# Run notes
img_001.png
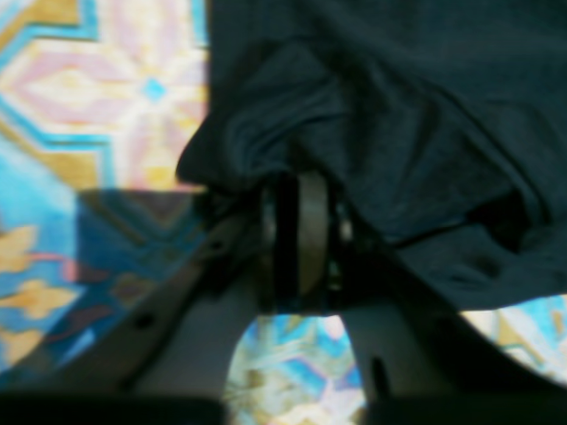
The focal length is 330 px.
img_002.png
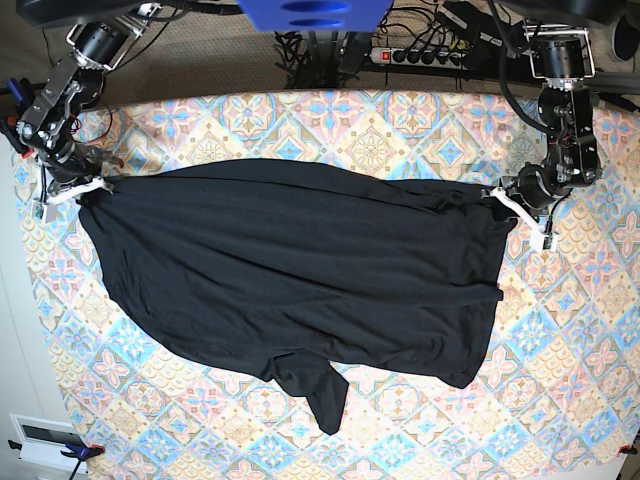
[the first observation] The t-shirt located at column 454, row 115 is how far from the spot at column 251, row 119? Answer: 80 mm
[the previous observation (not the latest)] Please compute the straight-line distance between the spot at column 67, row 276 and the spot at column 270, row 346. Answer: 74 mm
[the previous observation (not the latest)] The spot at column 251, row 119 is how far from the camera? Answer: 108 mm
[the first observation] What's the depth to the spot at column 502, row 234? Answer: 138 mm
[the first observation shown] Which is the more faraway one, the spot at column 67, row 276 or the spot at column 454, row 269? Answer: The spot at column 454, row 269
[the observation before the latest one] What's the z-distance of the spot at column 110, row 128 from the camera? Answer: 108 mm
